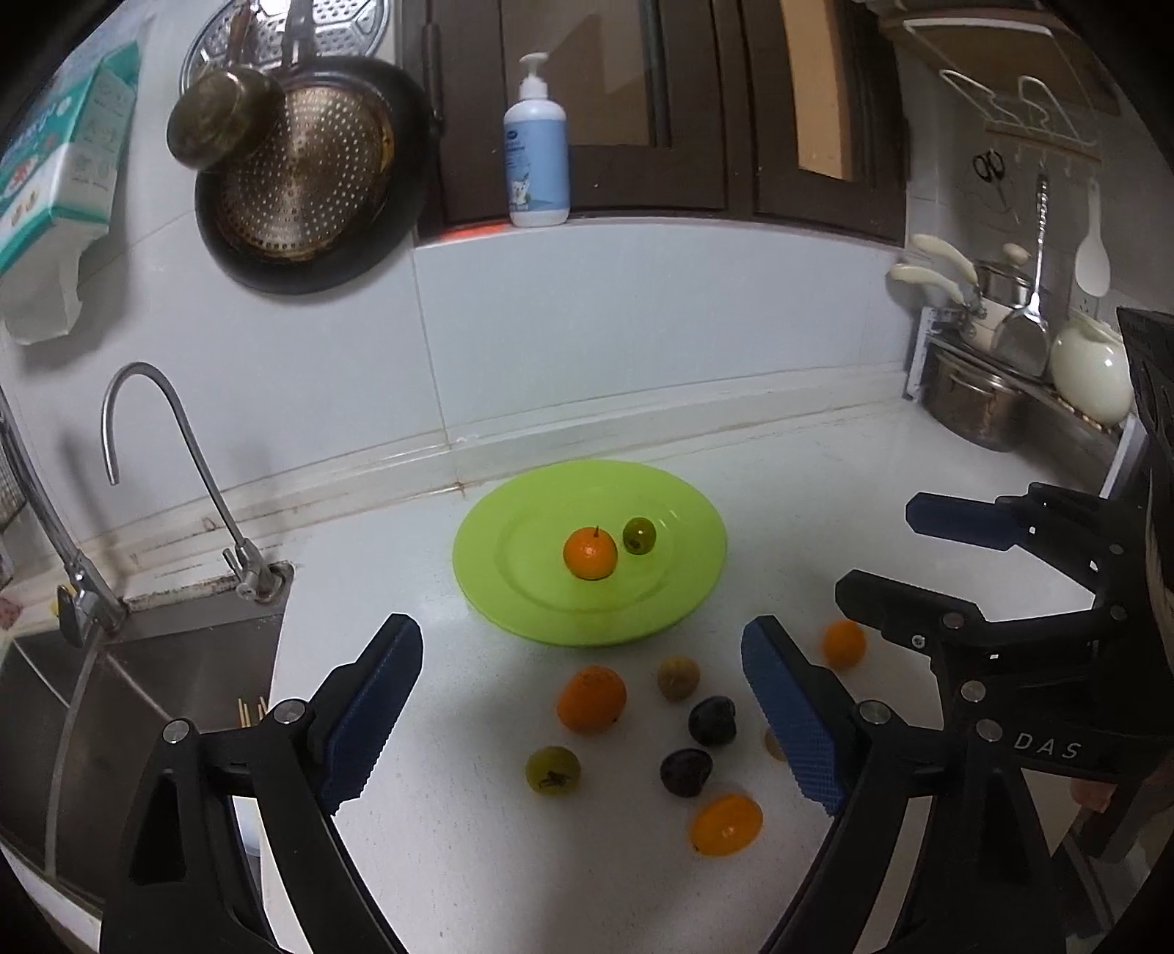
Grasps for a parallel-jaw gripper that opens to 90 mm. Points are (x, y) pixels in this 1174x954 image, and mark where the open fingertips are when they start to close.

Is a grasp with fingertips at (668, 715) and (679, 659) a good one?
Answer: Yes

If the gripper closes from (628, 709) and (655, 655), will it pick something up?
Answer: No

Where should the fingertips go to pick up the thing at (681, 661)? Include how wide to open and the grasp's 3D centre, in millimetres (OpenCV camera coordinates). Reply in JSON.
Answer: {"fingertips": [[645, 675], [710, 680]], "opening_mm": 41, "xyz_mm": [60, 113, 262]}

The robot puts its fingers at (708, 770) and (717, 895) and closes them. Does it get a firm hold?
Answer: No

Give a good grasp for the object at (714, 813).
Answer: [[712, 790], [734, 871]]

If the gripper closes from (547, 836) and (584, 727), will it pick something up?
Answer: No

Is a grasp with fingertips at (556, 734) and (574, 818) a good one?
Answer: No

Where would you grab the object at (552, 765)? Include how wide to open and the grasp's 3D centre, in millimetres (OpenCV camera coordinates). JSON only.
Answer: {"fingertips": [[511, 790], [598, 762]], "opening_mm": 51, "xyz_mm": [-15, 153, 214]}

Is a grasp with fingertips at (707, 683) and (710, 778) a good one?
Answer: No

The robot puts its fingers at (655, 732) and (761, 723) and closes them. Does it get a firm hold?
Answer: Yes

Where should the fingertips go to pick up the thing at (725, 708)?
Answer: [[668, 732], [748, 724]]

